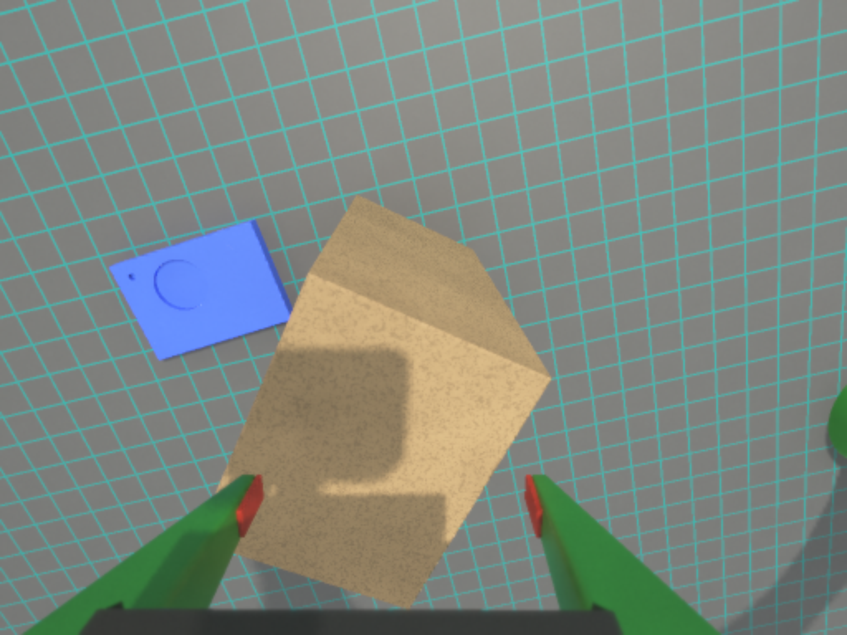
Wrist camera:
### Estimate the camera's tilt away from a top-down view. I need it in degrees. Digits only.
20

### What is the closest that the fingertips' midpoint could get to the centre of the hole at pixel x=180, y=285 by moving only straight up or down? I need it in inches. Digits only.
5.0

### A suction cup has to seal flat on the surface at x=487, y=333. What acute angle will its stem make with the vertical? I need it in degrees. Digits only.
90

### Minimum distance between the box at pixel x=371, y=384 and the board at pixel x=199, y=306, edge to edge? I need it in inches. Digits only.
0.2

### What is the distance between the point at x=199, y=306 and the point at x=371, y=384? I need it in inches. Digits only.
8.0

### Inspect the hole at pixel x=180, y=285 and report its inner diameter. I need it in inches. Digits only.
1.2

